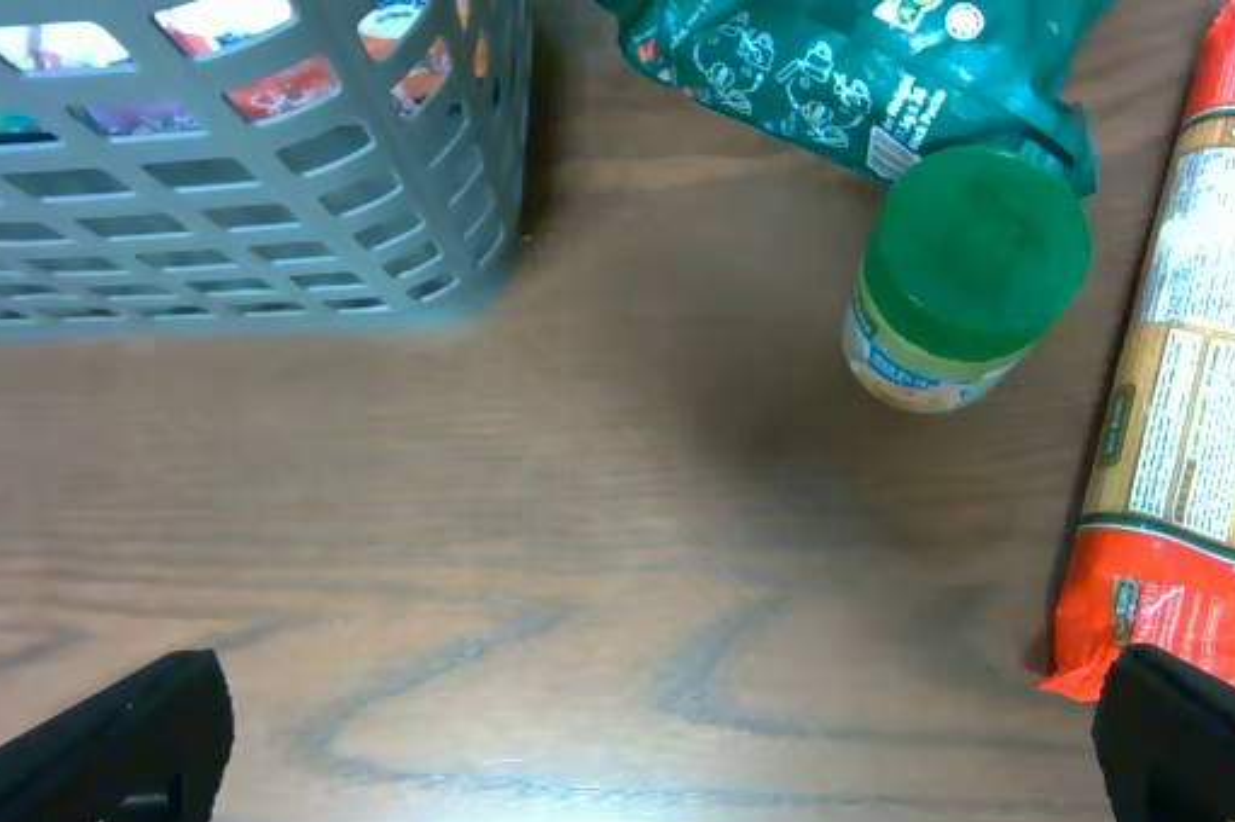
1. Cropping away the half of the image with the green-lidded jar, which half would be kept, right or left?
Left
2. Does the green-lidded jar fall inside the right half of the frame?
Yes
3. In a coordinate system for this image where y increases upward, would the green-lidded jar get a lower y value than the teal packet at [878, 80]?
Yes
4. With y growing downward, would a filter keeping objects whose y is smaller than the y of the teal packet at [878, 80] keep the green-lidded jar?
No
